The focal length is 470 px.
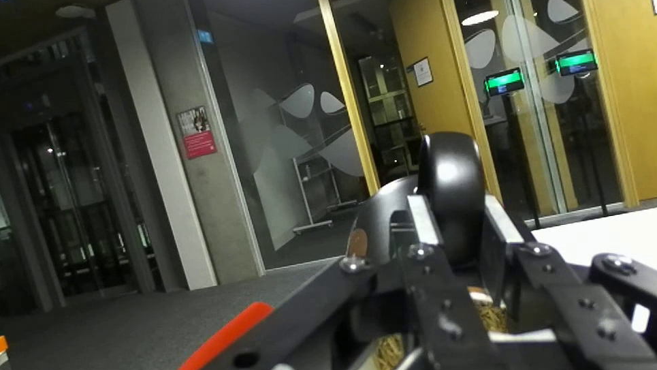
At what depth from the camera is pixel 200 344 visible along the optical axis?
3.08 m

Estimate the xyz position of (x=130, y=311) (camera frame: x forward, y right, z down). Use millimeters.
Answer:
(4354, -1762, 1131)

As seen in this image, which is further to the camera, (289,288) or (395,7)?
(395,7)

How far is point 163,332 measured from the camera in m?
3.51

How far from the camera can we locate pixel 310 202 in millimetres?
5767

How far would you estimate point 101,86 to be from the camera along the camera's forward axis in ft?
15.71

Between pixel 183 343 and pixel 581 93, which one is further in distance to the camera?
pixel 581 93

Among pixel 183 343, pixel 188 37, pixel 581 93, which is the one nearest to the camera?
pixel 183 343

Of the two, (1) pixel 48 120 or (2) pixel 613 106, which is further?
(1) pixel 48 120

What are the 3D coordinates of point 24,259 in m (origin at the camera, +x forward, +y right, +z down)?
(5.406, -3.315, 0.817)

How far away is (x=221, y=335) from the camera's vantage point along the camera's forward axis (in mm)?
973

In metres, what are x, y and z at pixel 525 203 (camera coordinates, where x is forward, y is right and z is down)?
(3.973, 1.724, 0.162)

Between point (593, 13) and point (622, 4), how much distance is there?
207 mm

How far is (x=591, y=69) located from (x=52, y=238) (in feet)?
18.45

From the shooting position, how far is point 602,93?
336.6 centimetres

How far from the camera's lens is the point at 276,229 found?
492.7cm

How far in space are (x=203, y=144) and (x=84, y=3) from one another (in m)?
1.61

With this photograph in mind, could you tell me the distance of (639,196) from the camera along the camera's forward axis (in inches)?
134.70

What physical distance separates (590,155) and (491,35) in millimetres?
1231

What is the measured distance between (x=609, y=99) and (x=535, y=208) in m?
1.02

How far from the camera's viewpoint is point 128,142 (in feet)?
15.33

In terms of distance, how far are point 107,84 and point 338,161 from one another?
93.57 inches

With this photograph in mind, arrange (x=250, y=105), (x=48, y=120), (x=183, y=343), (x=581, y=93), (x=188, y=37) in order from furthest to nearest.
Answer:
(x=48, y=120), (x=250, y=105), (x=188, y=37), (x=581, y=93), (x=183, y=343)
